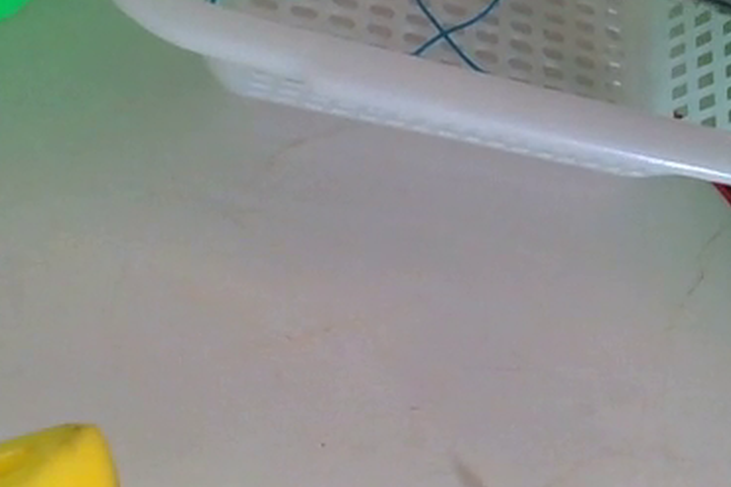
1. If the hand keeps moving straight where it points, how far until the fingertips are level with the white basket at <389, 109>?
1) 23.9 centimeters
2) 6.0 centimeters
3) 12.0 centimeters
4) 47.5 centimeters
3) 12.0 centimeters
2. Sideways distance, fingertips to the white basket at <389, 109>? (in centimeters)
Left 1.3 centimeters
